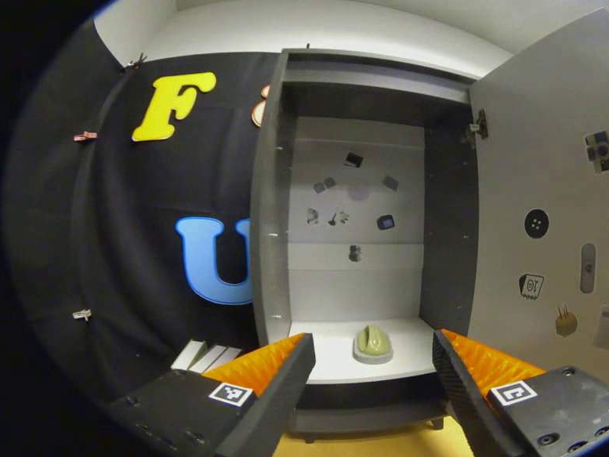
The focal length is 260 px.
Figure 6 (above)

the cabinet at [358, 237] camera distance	0.644 meters
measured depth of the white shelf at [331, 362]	0.422 meters
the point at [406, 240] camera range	0.639 meters
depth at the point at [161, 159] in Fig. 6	0.749 meters
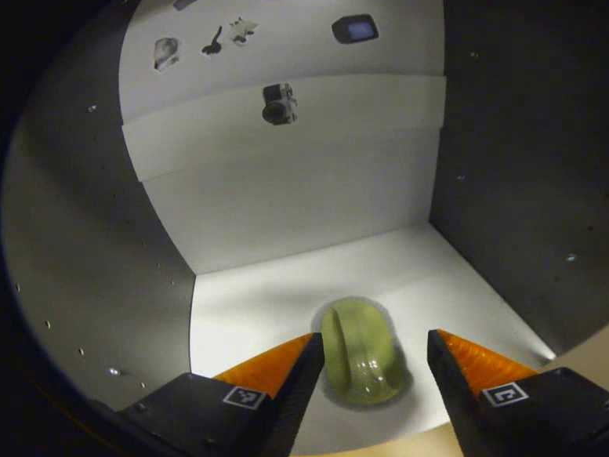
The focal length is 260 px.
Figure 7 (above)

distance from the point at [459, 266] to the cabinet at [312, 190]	0.208 meters
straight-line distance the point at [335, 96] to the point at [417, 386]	0.322 meters
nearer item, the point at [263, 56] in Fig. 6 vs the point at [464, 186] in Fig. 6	The point at [464, 186] in Fig. 6
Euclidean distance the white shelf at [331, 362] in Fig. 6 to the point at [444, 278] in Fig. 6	0.325 meters
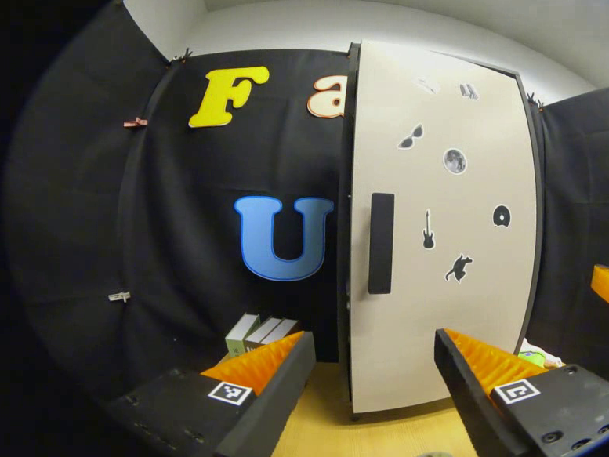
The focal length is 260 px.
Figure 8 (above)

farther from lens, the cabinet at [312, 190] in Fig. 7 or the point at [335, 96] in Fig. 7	The cabinet at [312, 190] in Fig. 7
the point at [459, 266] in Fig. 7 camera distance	0.259 meters
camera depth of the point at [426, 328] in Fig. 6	0.529 meters
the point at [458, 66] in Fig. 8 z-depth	0.338 meters
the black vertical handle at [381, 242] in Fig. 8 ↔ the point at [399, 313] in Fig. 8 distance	0.149 meters
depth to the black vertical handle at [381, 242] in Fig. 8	0.342 meters
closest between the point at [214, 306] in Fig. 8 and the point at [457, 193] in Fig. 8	The point at [457, 193] in Fig. 8
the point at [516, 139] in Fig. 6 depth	0.244 meters
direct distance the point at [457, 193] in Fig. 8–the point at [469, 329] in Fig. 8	0.291 meters
